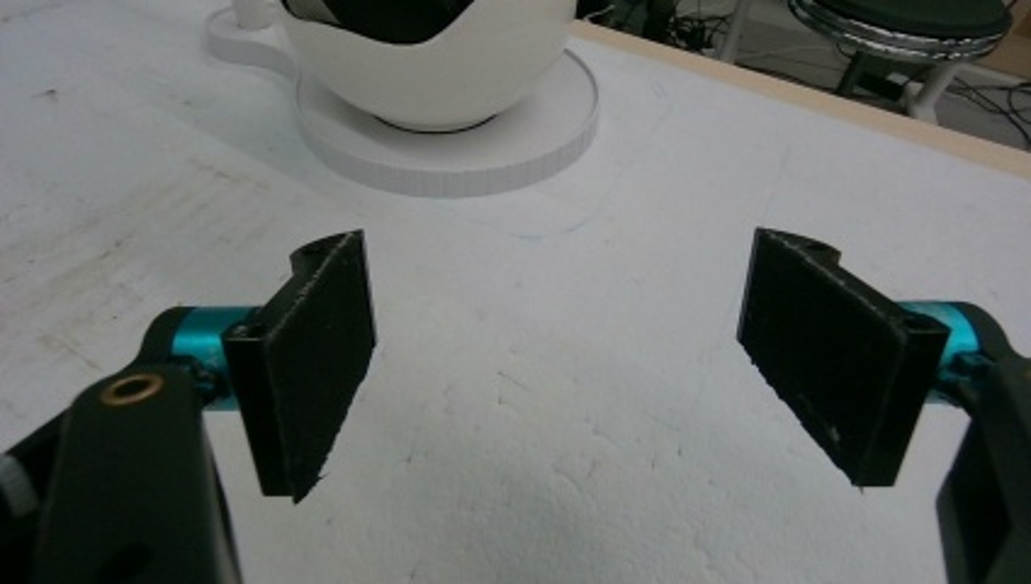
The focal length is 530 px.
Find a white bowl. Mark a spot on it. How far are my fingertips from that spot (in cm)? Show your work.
Where the fingertips would meet: at (556, 322), depth ≈ 11.2 cm
White bowl: at (438, 83), depth ≈ 21.5 cm
Ahead = object depth − fingertip depth = 21.5 − 11.2 = 10.3 cm
Right of the fingertips ≈ -4.0 cm
Down from the fingertips ≈ -9.1 cm
Distance = √(ahead² + right² + down²) = √(10.3² + (-4.0)² + (-9.1)²) = 14.3 cm
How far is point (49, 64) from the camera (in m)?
0.308
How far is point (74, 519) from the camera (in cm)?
4.8
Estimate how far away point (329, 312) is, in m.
0.090
